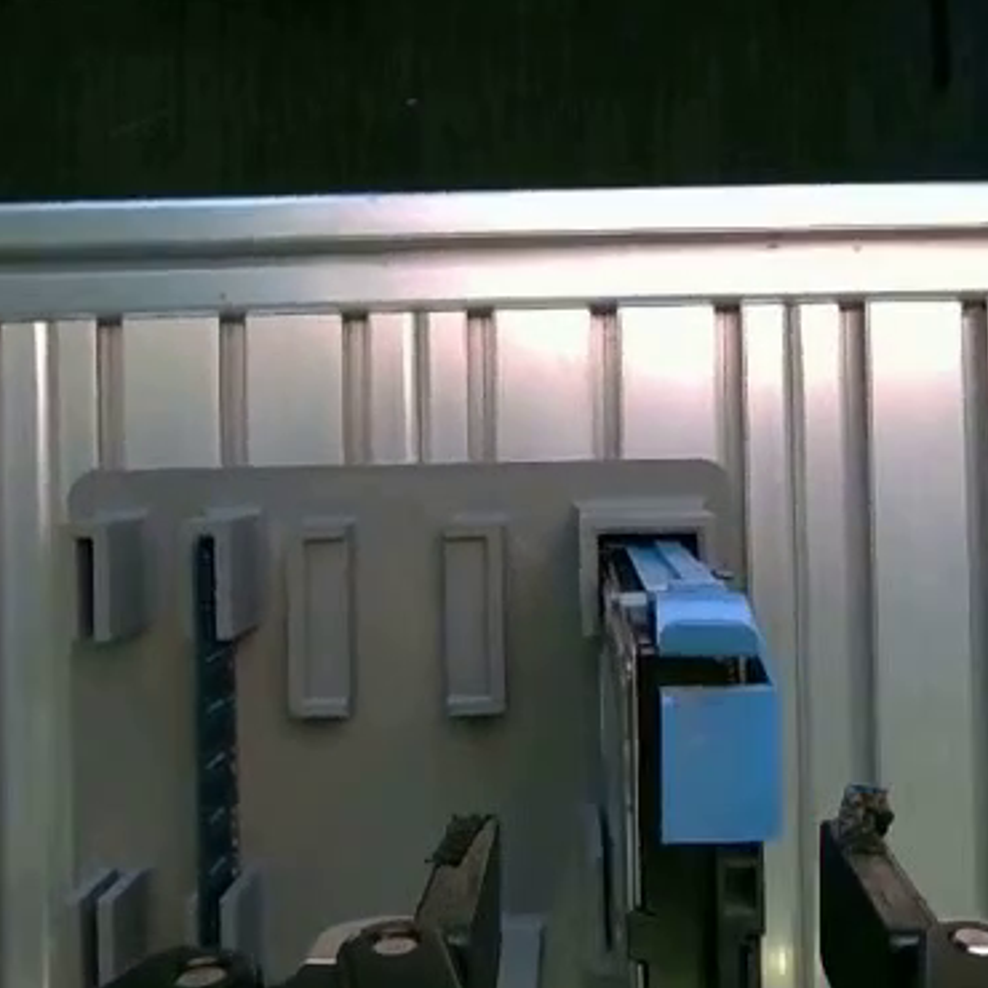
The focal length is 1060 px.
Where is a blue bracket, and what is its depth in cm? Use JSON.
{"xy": [722, 773], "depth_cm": 17.8}
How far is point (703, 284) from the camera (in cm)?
33.9
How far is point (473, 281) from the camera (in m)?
0.338
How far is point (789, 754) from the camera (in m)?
0.336
